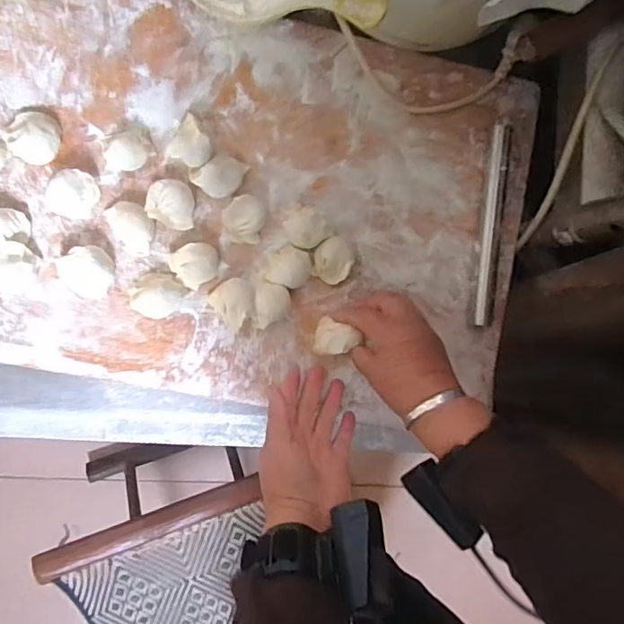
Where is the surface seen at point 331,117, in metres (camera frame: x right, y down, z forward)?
(0.017, -0.198, 0.509)

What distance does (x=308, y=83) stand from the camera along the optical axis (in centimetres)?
50.3

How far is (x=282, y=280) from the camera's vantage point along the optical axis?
0.491 meters

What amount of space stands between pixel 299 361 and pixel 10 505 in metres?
0.729

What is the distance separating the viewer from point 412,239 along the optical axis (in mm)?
537

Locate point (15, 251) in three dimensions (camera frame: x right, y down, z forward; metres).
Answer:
(-0.273, -0.055, 0.435)

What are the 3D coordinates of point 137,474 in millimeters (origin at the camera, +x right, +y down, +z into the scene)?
(-322, 296, 904)

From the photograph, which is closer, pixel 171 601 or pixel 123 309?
pixel 123 309

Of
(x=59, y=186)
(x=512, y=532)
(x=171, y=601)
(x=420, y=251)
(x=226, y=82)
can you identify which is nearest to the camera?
(x=512, y=532)

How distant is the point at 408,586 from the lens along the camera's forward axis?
0.855m

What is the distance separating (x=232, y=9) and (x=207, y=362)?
333mm

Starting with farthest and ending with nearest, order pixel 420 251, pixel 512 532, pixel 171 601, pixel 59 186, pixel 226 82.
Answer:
pixel 171 601, pixel 420 251, pixel 226 82, pixel 59 186, pixel 512 532

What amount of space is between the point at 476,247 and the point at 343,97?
0.675 feet

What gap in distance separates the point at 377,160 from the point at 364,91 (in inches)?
2.81

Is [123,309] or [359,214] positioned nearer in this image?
[123,309]

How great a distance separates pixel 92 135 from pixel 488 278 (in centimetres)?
41.9

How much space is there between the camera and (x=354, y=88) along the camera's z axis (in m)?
0.514

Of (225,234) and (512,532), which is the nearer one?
(512,532)

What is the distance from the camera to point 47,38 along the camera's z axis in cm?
45.1

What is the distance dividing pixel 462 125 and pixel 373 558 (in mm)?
428

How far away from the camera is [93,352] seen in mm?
470

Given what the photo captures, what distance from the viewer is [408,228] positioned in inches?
21.11

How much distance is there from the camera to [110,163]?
46.5 cm
